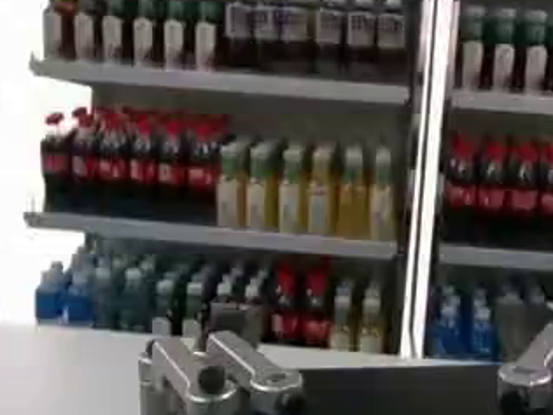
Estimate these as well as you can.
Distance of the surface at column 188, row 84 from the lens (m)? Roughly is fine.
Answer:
about 1.4 m
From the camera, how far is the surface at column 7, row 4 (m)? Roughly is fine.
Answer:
about 2.1 m
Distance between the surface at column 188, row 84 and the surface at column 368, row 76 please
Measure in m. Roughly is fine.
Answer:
about 0.4 m
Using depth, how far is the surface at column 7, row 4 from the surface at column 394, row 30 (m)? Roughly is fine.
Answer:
about 1.4 m
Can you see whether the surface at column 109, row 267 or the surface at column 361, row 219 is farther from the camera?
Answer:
the surface at column 109, row 267
